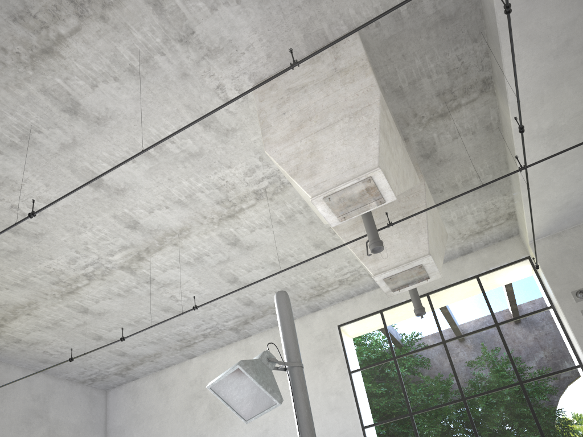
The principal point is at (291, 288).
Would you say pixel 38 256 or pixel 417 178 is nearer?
pixel 417 178

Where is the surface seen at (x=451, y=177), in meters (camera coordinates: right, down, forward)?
(3.71, -2.58, 11.62)

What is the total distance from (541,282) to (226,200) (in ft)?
29.0

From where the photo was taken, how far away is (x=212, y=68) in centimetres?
815

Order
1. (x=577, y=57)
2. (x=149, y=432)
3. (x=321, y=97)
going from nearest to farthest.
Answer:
(x=321, y=97)
(x=577, y=57)
(x=149, y=432)

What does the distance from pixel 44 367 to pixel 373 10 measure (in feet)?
48.5

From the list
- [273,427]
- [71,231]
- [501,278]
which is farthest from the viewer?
[501,278]

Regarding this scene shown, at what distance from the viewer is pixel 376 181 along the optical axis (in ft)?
22.5

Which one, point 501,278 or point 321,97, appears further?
point 501,278

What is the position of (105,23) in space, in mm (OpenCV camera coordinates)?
(-2694, -3830, 7224)

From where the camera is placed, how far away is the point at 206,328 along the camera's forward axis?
638 inches

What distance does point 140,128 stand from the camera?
8942 millimetres

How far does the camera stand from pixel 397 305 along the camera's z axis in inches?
601

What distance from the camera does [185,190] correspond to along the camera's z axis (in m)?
10.5

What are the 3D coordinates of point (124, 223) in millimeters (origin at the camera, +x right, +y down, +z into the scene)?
(-3711, -1425, 11107)

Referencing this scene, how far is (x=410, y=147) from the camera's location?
10.2m

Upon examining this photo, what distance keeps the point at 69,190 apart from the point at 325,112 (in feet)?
18.2

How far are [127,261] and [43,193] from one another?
112 inches

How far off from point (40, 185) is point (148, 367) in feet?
32.1

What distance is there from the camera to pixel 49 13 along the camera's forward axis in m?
6.99

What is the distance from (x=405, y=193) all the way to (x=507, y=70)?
8.80 feet

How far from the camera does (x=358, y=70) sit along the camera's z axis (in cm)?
755

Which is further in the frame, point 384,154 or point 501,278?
point 501,278
